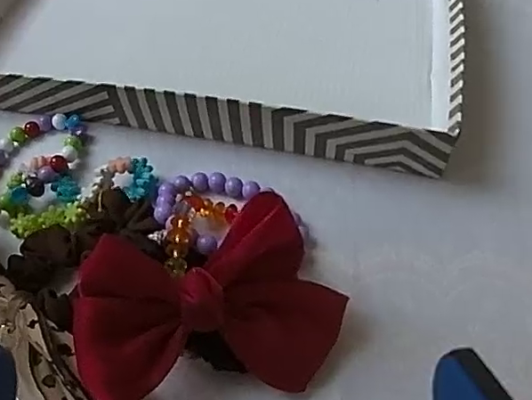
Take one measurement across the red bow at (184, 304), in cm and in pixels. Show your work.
Real span ≈ 10.2 cm
Endpoints: (72, 320), (324, 286)
Span in pixels = √((324 − 72)² + (320 − 286)²) = 254 px
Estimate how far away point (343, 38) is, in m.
0.34
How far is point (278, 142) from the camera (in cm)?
28.2
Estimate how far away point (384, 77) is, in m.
0.31
